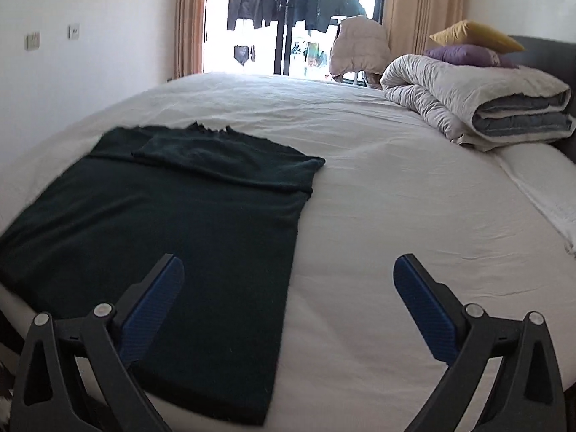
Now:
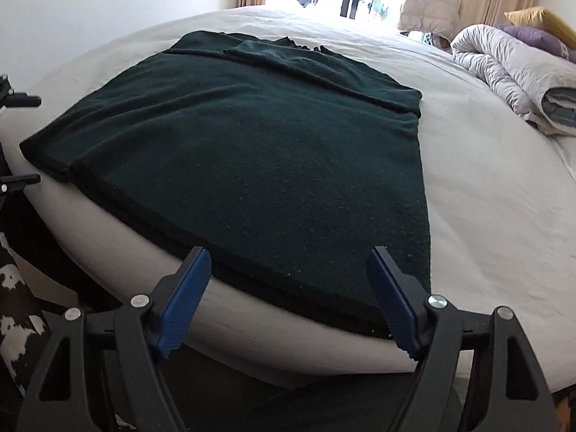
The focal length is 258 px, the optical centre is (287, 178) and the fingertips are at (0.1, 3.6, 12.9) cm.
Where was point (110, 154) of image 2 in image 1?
[39, 275]
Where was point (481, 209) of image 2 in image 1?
[366, 286]
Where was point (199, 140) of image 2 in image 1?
[97, 263]
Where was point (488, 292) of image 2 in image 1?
[361, 376]
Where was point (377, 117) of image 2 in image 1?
[259, 209]
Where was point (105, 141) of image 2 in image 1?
[36, 262]
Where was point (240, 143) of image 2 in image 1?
[127, 264]
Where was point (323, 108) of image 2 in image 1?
[205, 211]
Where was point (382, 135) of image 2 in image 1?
[258, 231]
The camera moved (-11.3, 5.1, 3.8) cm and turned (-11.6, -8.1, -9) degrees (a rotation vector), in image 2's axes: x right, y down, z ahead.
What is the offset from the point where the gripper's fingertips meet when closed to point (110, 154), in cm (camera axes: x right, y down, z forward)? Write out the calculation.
In image 1: (39, 275)
Lens distortion: too large to triangulate
Estimated depth ≈ 20.9 cm
Right of the camera ≈ -17.4 cm
Down from the camera ≈ -2.3 cm
From the fingertips = (right, down, depth) − fingertips = (-17.4, -2.3, 20.9) − (0.1, 3.6, 12.9) = (-17.5, -5.9, 8.0) cm
Between the fingers? no
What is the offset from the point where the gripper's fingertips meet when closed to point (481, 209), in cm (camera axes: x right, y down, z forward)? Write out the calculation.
In image 1: (366, 286)
Lens distortion: too large to triangulate
Estimated depth ≈ 23.9 cm
Right of the camera ≈ 22.8 cm
Down from the camera ≈ 3.6 cm
From the fingertips = (right, down, depth) − fingertips = (22.8, 3.6, 23.9) − (0.1, 3.6, 12.9) = (22.7, 0.0, 11.0) cm
Between the fingers? no
